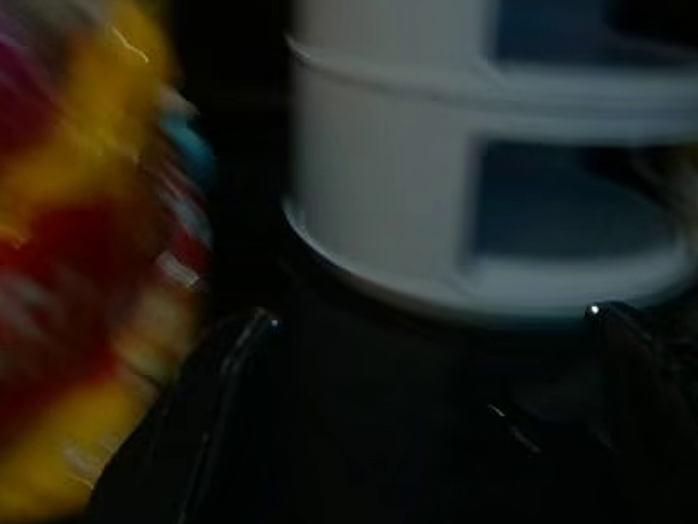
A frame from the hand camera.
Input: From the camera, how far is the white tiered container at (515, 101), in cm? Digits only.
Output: 29.8
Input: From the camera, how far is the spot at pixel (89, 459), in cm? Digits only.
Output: 22.5
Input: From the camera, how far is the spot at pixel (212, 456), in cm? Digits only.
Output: 7.3
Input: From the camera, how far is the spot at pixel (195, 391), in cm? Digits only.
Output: 8.3
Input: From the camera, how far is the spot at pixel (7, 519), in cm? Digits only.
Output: 22.7
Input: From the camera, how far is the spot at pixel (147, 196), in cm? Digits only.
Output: 23.6
